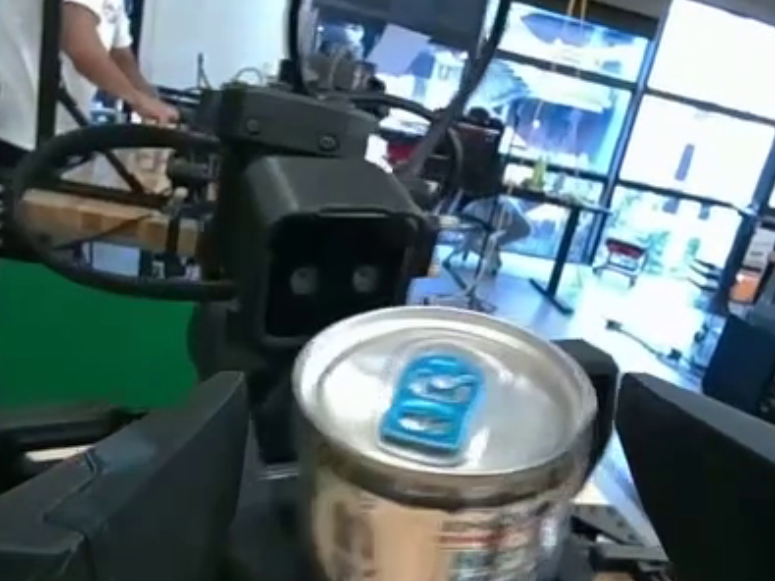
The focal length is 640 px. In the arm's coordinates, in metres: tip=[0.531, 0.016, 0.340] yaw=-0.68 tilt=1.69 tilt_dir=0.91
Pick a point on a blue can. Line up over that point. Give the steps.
Blue can: pixel (442, 411)
Where the gripper would land: (450, 403)
Error right in the picture ≈ -0.002 m
Error up in the picture ≈ -0.003 m
Picture right, in the arm's axes = (cos(yaw), sin(yaw)) = (cos(-0.68), sin(-0.68)) = (0.778, -0.629)
Picture up, in the arm's axes = (-sin(yaw), cos(yaw)) = (0.629, 0.778)
Move = error right × picture right + error up × picture up = -0.002 × (0.778, -0.629) + (-0.003) × (0.629, 0.778) = (-0.003, -0.001) m
Target = tip + move = (0.531, 0.016) + (-0.003, -0.001) = (0.528, 0.015) m
Distance to move = √((-0.003)² + (-0.001)²) = 0.003 m
Lined up before the move (within 0.02 m)? 0.003 < 0.02, so yes
